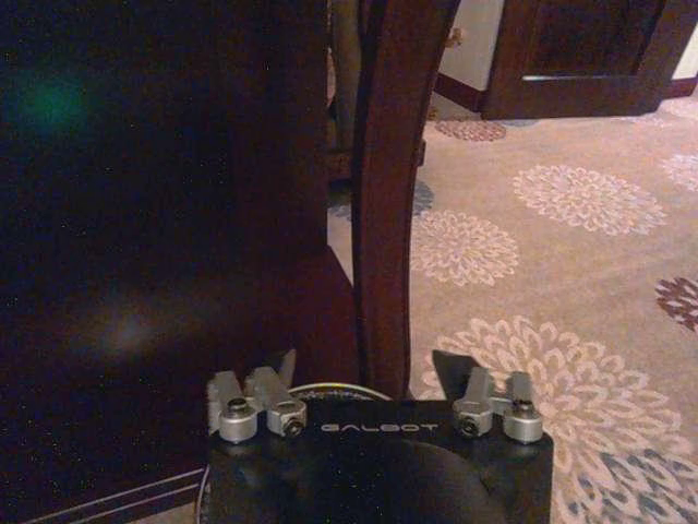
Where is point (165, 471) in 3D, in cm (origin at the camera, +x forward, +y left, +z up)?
(56.1, 23.7, -27.4)

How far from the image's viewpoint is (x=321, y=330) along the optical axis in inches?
30.14

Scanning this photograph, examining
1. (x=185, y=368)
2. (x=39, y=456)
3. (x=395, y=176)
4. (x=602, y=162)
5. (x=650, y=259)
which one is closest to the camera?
(x=395, y=176)

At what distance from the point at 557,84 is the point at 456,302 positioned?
1391 mm

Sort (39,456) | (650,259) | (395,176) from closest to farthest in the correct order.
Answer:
(395,176), (39,456), (650,259)

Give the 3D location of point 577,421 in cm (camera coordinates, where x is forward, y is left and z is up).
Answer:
(69.9, -38.6, -26.0)

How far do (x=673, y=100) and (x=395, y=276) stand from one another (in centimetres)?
239.6

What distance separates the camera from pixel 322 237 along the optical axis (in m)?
0.91

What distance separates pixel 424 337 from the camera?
838mm

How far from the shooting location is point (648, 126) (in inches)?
72.27

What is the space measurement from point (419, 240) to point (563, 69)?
4.098 ft

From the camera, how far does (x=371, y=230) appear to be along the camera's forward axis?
1.608 feet

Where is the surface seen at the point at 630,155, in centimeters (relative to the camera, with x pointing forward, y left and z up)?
(158.5, -107.5, 41.0)

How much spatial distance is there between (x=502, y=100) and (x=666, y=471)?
5.138 ft

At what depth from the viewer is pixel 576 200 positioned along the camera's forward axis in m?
1.30

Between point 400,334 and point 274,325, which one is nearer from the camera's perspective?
point 400,334

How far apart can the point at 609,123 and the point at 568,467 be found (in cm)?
172.3

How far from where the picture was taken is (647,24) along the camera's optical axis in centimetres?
172.0

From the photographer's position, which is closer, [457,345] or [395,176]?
[395,176]

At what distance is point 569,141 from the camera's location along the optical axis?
5.490 ft

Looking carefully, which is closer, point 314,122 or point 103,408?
point 103,408

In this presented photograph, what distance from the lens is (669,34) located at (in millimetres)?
1754

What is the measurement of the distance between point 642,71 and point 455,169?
44.13 inches
